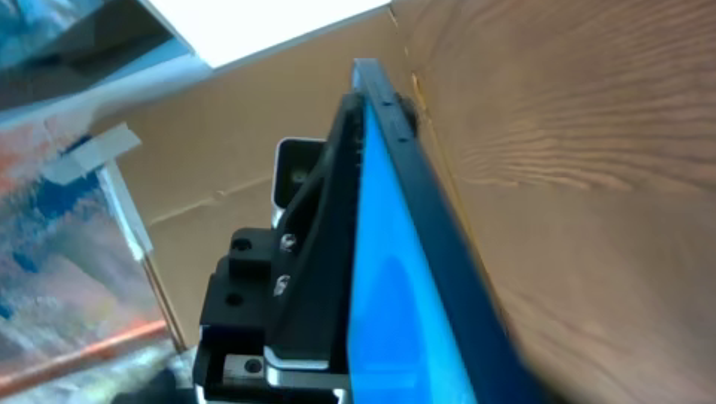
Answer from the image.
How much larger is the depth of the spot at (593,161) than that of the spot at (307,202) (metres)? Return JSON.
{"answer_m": 0.298}
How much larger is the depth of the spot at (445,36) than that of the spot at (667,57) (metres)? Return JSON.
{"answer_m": 0.356}
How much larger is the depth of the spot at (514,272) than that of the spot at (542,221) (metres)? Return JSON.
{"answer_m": 0.164}
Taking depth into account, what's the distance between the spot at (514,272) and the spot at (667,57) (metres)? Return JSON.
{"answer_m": 0.487}
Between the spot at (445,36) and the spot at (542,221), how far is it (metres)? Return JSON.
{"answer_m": 0.283}
